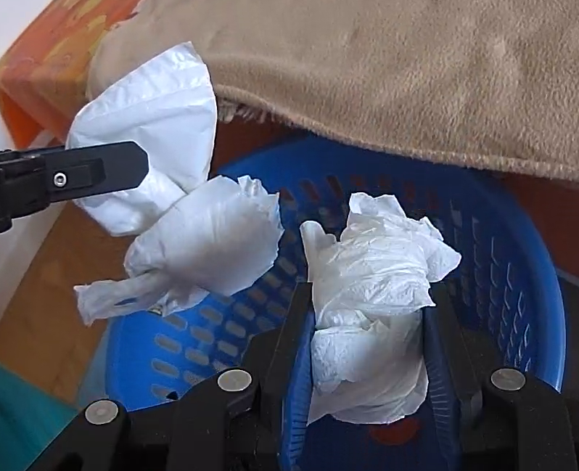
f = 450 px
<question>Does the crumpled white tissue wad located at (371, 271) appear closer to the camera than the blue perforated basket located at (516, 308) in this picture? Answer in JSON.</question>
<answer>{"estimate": true}</answer>
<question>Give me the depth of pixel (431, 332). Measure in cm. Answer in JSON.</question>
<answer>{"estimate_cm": 10.0}</answer>
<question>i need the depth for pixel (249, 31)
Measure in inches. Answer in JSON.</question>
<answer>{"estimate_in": 10.0}</answer>
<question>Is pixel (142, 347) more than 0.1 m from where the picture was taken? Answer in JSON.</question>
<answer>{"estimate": true}</answer>
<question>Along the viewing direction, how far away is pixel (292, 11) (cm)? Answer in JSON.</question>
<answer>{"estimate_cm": 24.6}</answer>
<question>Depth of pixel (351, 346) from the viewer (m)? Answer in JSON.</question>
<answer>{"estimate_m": 0.108}</answer>
